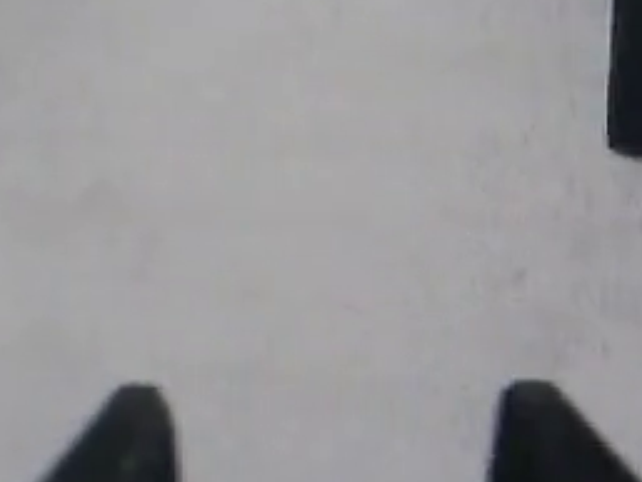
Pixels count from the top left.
the point at (603, 325) compared to the point at (156, 420), nearer: The point at (156, 420)
the point at (533, 63) depth (from camera): 0.27 m
depth at the point at (578, 158): 0.26 m
